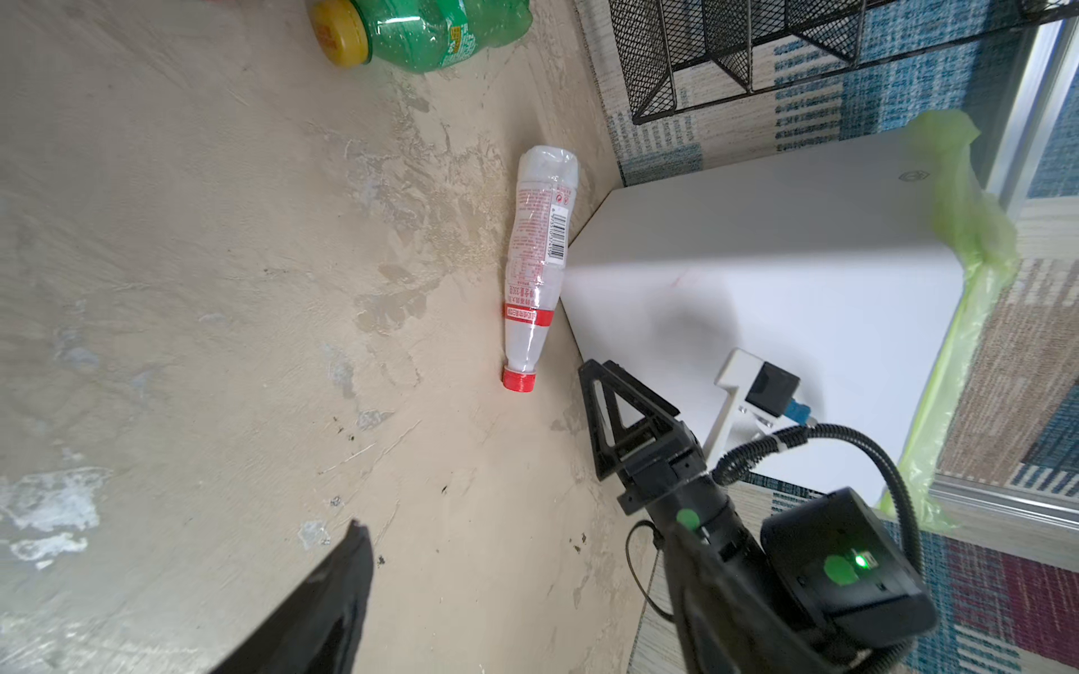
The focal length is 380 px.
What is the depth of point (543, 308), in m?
0.333
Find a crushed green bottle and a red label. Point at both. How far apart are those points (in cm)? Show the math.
Crushed green bottle: pixel (425, 36), depth ~ 22.9 cm
Red label: pixel (522, 314), depth ~ 33.2 cm
Difference across the image ~ 16.6 cm
Depth difference = 33.2 - 22.9 = 10.3 cm
Total distance = sqrt(difference across the image**2 + depth difference**2) = sqrt(16.6**2 + 10.3**2) = 19.5 cm
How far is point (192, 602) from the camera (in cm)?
18.9
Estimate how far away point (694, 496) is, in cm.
25.4
